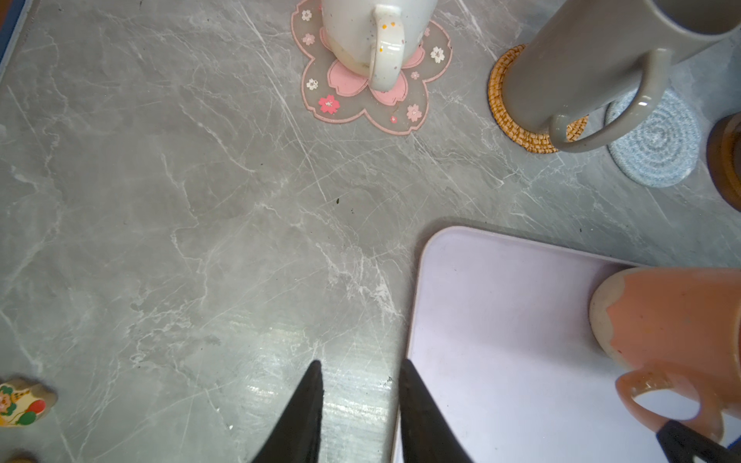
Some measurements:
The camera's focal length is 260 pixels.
Along the tool axis, the blue-grey coaster @ (654, 155) sits beyond the tool tip by 20 centimeters.
Horizontally, the blue-grey coaster @ (654, 155) is offset from the gripper to the right.
The flower coaster @ (338, 93) is at a depth of 24 centimeters.
The planar move that aligns the end effector with the flower coaster @ (338, 93) is 2 centimeters left and 8 centimeters up.
